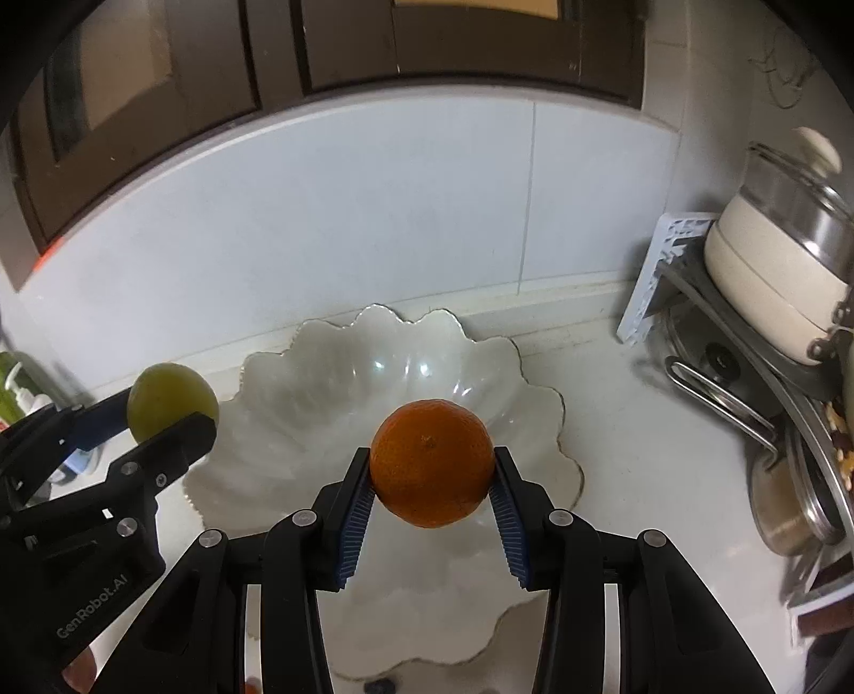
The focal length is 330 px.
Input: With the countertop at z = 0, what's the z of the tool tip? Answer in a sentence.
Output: The tool tip's height over the countertop is 13.7 centimetres.
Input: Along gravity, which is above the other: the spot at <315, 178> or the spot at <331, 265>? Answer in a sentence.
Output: Of the spot at <315, 178> and the spot at <331, 265>, the spot at <315, 178> is higher.
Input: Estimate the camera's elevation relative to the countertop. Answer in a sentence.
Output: The lens's height over the countertop is 25.9 centimetres.
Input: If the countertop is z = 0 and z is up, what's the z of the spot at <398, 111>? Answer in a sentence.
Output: The spot at <398, 111> is 23.8 centimetres above the countertop.
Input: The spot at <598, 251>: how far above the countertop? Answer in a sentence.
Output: Measured up from the countertop, the spot at <598, 251> is at 9.1 centimetres.
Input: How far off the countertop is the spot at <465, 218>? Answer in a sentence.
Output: Relative to the countertop, the height of the spot at <465, 218> is 14.1 centimetres.
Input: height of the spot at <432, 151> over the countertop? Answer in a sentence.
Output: Measured up from the countertop, the spot at <432, 151> is at 20.3 centimetres.
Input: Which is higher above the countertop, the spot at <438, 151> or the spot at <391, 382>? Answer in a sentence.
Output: Of the spot at <438, 151> and the spot at <391, 382>, the spot at <438, 151> is higher.
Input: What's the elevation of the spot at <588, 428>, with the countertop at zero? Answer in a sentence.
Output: The spot at <588, 428> is 0.0 centimetres above the countertop.
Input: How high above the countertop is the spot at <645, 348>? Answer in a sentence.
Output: The spot at <645, 348> is 0.0 centimetres above the countertop.
